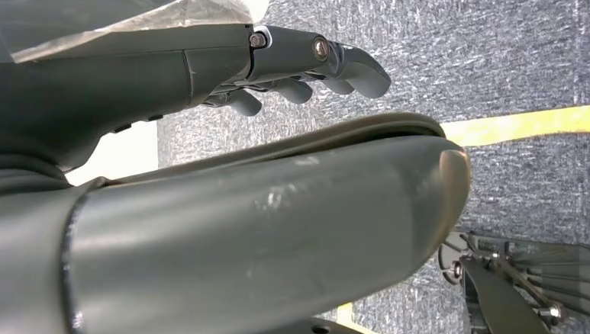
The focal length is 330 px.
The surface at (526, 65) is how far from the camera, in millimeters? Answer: 507mm
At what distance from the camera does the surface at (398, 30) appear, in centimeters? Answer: 64.6cm
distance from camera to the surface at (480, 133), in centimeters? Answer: 55.7cm
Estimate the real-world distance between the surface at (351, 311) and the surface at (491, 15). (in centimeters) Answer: 65.9cm
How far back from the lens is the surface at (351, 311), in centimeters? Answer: 77.5cm
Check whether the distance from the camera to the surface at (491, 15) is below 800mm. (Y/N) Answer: Y
